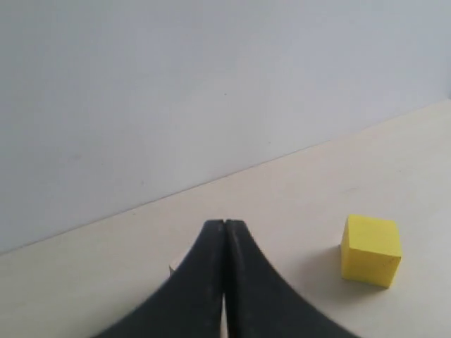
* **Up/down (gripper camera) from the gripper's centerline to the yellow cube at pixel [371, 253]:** Down.
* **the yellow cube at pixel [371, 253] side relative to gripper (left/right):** Right.
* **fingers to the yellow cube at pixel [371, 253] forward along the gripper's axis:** 0.254m.
